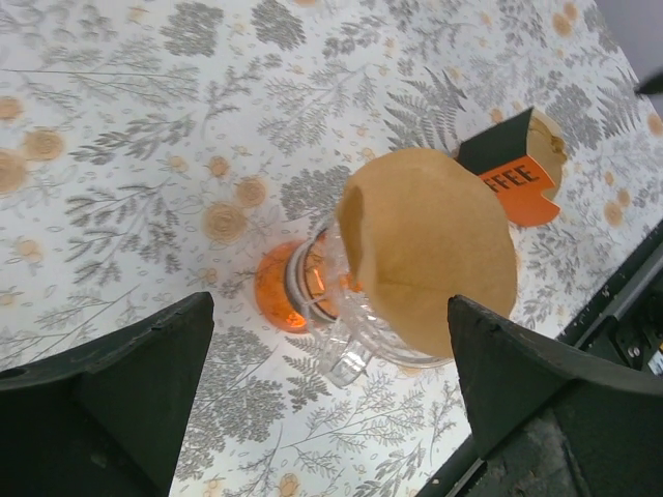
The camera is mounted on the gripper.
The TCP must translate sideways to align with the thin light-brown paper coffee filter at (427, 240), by 4.7 centimeters right.
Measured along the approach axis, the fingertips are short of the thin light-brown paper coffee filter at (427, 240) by 5.0 centimeters.
